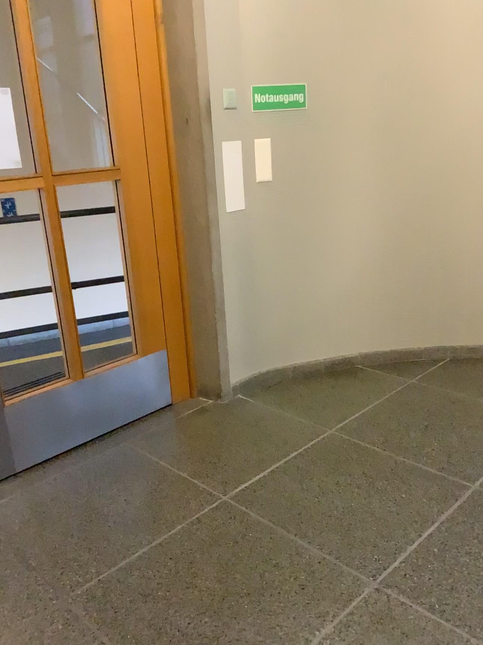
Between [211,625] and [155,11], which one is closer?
[211,625]

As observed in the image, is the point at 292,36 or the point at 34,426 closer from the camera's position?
the point at 34,426

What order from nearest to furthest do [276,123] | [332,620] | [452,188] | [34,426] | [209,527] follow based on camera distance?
[332,620]
[209,527]
[34,426]
[276,123]
[452,188]

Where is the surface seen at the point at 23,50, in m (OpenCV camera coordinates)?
(-0.84, -1.05, 2.28)

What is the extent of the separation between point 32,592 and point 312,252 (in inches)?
83.4

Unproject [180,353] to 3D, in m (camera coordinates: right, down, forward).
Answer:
(-0.31, 0.16, 3.07)

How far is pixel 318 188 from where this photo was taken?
3.16m

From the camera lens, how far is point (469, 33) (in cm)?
302

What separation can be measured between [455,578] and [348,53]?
7.98 feet

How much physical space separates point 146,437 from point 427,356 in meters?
1.71

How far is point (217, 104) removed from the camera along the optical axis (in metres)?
2.83

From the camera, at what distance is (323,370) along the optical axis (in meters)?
3.41

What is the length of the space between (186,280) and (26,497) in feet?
4.00

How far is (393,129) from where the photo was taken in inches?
124

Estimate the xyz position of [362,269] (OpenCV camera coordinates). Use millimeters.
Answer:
(685, -298, 3360)

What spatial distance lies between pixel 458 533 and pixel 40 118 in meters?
2.23

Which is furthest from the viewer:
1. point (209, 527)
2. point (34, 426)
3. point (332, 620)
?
point (34, 426)

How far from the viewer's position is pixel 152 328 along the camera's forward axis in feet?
9.86

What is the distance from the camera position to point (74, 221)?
3.57 metres

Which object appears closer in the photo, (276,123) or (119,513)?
(119,513)

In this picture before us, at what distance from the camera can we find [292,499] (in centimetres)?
227

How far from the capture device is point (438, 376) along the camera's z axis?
3.28 meters

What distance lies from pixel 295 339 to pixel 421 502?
1.34 metres
